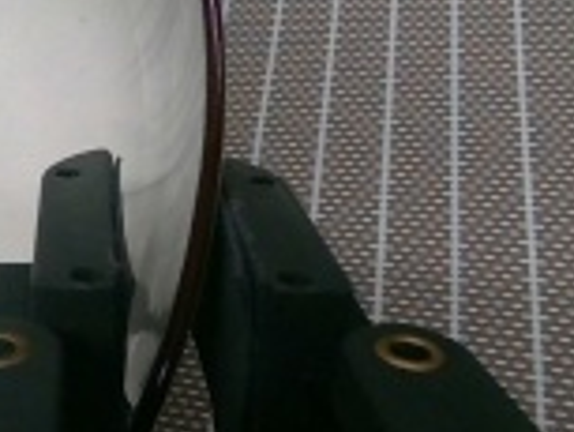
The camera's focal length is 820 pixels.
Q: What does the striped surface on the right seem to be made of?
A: It seems to be made of a woven material.
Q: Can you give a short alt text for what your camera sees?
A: Dark gripper fingers on either side of the dark rim of a pale object, above a striped woven surface.
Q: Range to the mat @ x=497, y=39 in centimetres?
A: It's 18.5 cm away.
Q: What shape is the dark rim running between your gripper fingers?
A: It is a smooth curve, like part of a circle or oval.
